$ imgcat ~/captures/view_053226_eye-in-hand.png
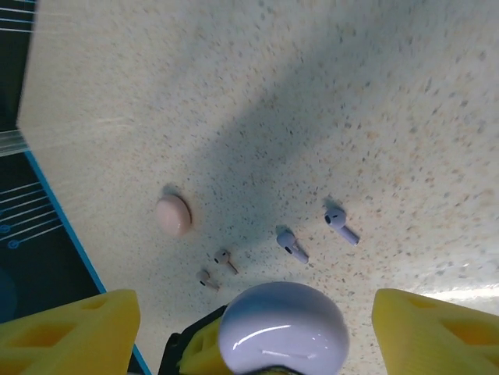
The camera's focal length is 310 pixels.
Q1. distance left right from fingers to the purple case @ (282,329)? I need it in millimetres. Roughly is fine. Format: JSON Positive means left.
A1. {"left_mm": -9}

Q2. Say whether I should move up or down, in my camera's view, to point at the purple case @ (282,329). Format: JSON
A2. {"value": "down"}

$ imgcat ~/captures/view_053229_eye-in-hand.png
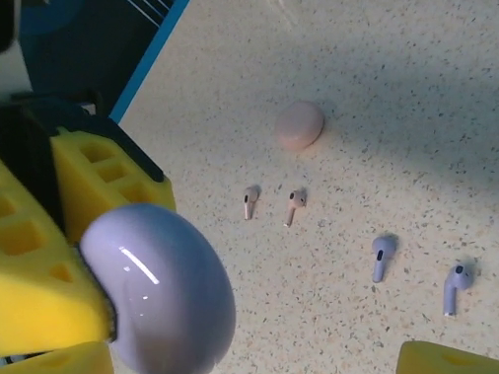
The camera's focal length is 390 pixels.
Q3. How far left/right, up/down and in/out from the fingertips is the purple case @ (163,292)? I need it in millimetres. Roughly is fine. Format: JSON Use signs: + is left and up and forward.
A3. {"left_mm": 20, "up_mm": 19, "forward_mm": 2}

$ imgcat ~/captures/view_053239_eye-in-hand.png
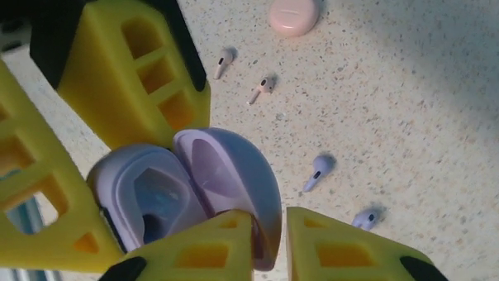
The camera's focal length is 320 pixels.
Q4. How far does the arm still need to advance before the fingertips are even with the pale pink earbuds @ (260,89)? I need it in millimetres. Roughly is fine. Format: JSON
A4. {"value_mm": 216}

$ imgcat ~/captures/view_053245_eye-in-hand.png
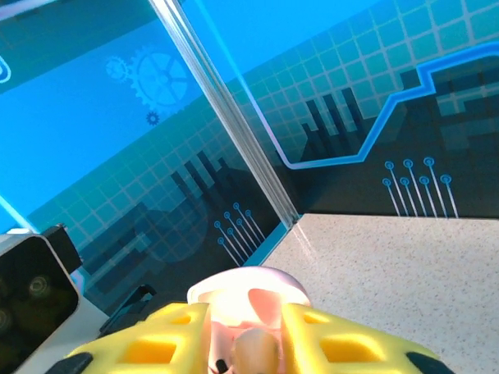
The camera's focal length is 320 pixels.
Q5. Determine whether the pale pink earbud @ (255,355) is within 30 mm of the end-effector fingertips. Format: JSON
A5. {"value": true}

